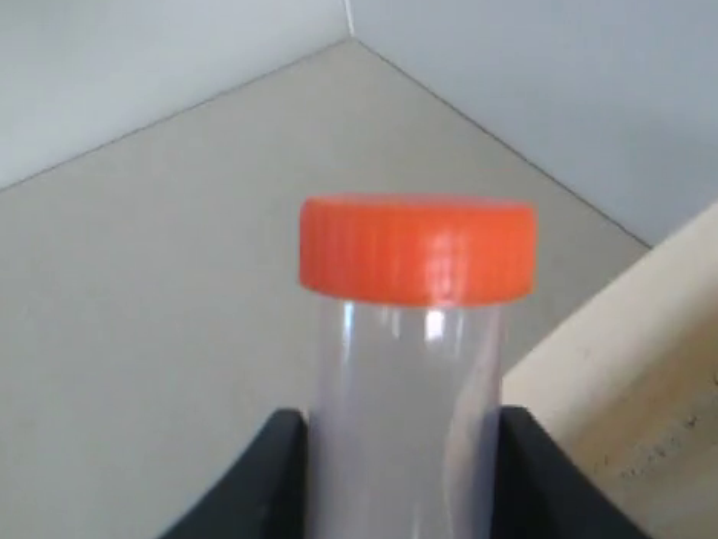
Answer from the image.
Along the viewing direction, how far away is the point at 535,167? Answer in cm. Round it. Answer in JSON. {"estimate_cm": 61}
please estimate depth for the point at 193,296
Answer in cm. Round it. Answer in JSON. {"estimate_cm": 57}
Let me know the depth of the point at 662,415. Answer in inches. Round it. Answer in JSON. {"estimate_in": 17}
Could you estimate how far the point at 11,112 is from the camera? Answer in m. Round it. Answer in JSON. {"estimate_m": 0.66}
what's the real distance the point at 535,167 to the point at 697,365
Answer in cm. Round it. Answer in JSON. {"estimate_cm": 24}
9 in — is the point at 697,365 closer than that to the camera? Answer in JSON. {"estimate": false}
